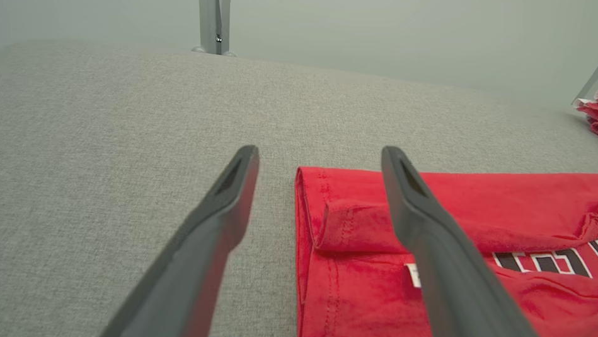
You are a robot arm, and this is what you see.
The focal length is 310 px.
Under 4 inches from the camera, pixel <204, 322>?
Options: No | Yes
Yes
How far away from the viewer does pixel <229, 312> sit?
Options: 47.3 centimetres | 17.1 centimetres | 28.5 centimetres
17.1 centimetres
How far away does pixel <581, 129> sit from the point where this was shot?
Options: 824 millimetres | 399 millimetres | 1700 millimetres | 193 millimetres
399 millimetres
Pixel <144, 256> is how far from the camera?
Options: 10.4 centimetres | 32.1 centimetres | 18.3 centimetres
18.3 centimetres
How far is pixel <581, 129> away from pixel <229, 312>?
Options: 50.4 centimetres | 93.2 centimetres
50.4 centimetres
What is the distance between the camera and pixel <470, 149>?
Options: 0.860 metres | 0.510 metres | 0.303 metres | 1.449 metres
0.303 metres
